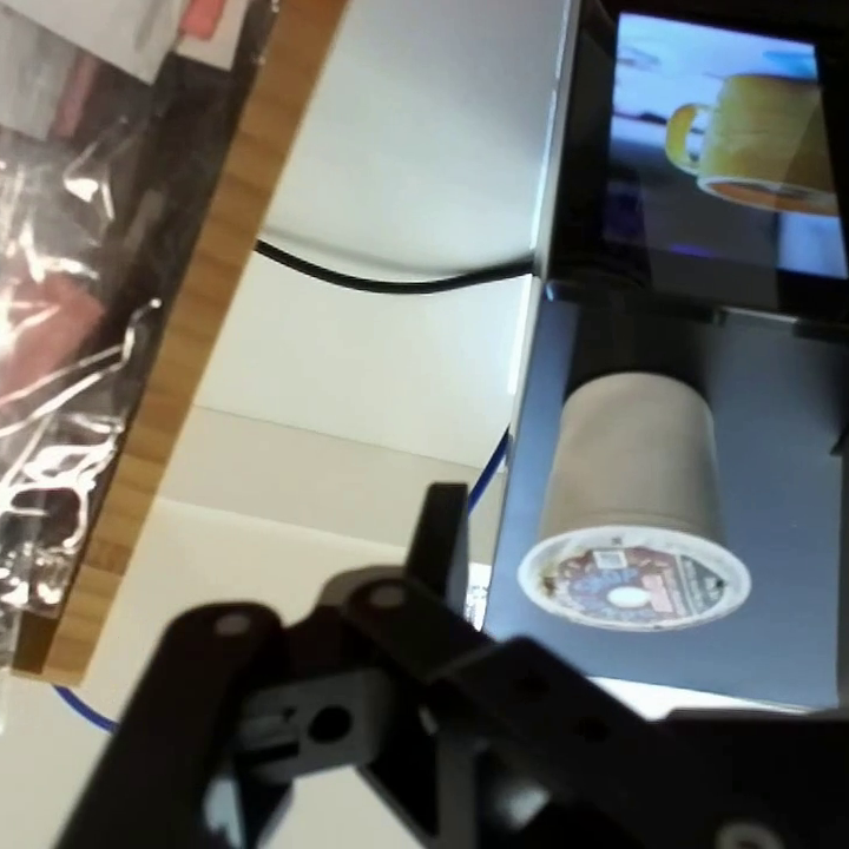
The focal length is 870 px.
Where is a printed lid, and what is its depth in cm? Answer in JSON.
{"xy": [637, 580], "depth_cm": 18.4}
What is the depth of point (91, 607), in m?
0.17
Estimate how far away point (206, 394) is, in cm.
78.9
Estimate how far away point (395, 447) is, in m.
0.82
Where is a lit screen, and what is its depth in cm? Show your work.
Pixel: (725, 153)
Edge pixels: (611, 127), (831, 160)
Span in the image = sqrt((831 - 611)^2 + (160 - 127)^2) = 222 px
True span ≈ 5.6 cm
Distance = focal length * true span / span in the image = 870 * 5.6 / 222 = 21.9 cm
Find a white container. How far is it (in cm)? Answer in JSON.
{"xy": [637, 472], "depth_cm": 18.0}
